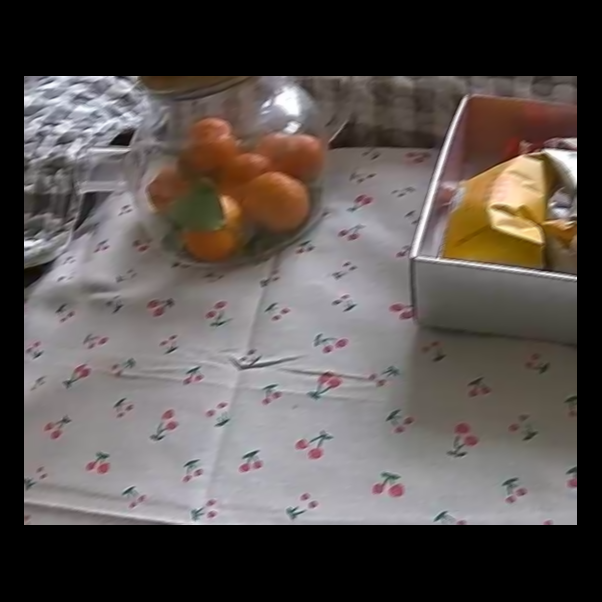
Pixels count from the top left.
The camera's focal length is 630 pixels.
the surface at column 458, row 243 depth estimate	12.5 in
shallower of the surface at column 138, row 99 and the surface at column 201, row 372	the surface at column 201, row 372
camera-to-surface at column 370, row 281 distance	14.3 in
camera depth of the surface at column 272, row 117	15.2 in
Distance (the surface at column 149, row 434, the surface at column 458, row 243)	7.4 in
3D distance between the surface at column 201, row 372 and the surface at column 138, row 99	12.7 in
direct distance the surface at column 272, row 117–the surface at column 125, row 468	8.8 in
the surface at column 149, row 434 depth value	12.3 in
